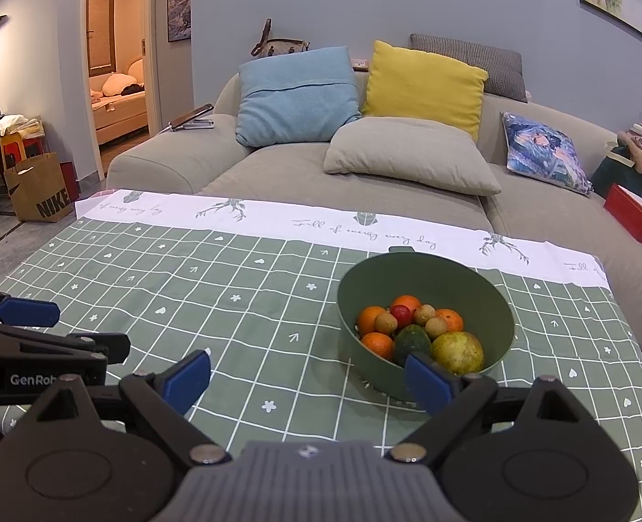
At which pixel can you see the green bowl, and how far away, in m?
[423, 276], 0.425 m

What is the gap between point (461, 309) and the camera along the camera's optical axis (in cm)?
40.3

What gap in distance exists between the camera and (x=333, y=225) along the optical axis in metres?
0.646

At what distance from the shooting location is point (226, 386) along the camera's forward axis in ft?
1.103

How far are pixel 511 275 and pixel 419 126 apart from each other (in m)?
0.615

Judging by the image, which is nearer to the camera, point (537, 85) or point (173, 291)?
point (173, 291)

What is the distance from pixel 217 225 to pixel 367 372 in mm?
438

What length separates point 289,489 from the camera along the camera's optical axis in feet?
0.148

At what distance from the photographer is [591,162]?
1.056m

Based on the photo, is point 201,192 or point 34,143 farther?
point 34,143

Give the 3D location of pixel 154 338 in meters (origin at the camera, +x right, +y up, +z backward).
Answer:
(-0.208, -0.096, -0.385)

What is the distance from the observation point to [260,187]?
2.634 feet

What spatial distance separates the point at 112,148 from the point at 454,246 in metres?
3.462

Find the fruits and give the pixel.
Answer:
(419, 332)

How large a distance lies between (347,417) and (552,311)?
1.239 feet

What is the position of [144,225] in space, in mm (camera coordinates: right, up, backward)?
(-361, 76, -632)

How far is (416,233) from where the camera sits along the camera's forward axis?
2.089 feet

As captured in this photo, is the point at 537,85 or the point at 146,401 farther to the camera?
the point at 537,85

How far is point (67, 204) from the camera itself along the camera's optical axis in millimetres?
1614
